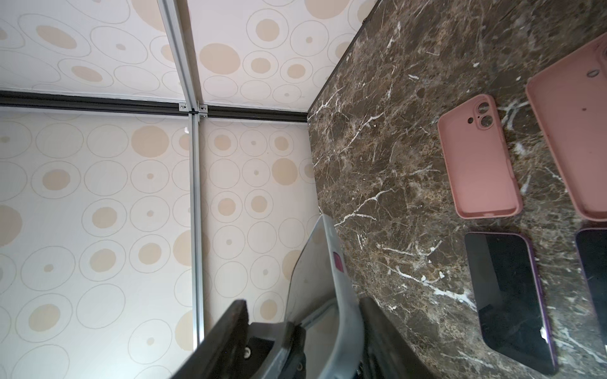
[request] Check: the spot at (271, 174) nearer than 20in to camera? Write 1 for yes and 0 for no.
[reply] 0
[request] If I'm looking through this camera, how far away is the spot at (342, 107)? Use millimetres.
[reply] Close to 600mm.
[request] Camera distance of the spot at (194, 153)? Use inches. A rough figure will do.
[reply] Maybe 28in.
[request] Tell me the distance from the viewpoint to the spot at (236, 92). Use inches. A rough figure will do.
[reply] That's 29in.
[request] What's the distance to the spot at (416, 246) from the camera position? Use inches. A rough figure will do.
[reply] Somewhere near 15in.
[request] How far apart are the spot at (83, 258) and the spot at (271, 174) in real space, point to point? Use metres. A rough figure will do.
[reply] 0.59m or so.
